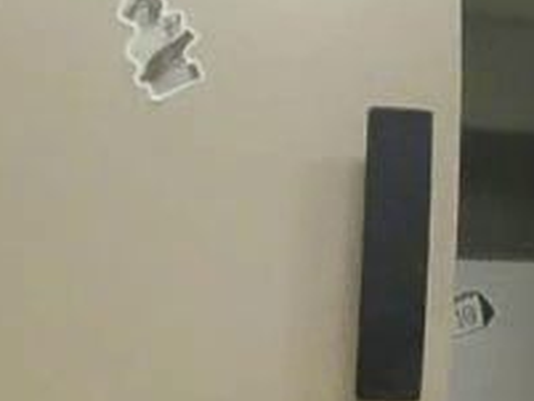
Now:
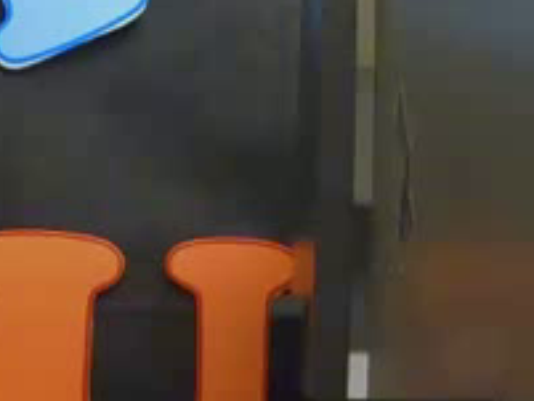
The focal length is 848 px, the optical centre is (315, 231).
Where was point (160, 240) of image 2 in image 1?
out of view
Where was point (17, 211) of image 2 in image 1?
out of view
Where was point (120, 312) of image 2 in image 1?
out of view
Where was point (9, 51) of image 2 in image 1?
out of view
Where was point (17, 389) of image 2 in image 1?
out of view
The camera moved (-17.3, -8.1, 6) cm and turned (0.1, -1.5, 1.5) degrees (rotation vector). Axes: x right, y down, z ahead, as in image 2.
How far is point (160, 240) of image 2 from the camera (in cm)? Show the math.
Match in image 1: out of view, so can't triangulate
Depth ≈ 74.7 cm
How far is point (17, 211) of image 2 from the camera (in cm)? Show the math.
Match in image 1: out of view, so can't triangulate
Depth ≈ 72.4 cm
